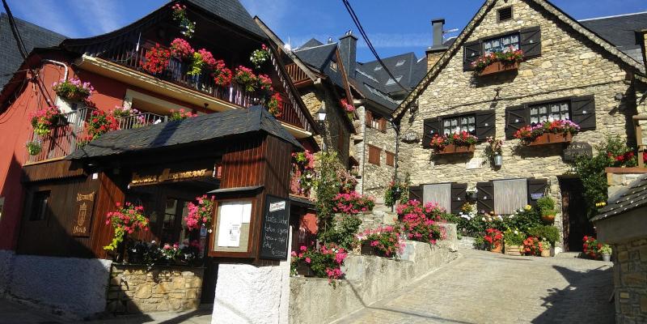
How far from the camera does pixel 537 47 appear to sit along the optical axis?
58.5 ft

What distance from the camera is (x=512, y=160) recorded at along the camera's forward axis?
17.5 meters

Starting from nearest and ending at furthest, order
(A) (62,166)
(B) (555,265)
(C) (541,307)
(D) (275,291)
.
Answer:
(D) (275,291)
(C) (541,307)
(A) (62,166)
(B) (555,265)

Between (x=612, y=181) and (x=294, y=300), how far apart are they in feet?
18.5

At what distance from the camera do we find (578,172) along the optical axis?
15359 millimetres

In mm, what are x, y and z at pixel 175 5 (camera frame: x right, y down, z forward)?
(-3868, -4101, 12617)

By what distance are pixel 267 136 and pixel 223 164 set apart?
32.3 inches

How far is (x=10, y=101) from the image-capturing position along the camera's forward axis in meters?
13.7

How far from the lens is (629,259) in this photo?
619 cm

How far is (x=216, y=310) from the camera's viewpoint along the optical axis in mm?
6230

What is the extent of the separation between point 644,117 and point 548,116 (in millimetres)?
8534

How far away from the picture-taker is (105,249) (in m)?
8.52

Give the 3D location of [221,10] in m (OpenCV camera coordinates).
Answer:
(-3.05, -4.50, 14.35)

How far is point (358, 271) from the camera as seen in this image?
29.9 ft

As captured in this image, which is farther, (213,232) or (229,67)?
(229,67)

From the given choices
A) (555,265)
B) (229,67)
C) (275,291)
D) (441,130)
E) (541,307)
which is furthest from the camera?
(441,130)

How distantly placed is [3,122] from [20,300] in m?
6.14

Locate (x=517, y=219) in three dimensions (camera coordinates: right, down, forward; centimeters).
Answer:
(641, 191, 1594)

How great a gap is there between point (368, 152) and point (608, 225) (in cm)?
1956

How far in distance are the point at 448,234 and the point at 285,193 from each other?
7.41 meters

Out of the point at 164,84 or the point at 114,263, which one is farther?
the point at 164,84

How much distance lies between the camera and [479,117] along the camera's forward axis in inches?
731

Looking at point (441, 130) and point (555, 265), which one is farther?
point (441, 130)
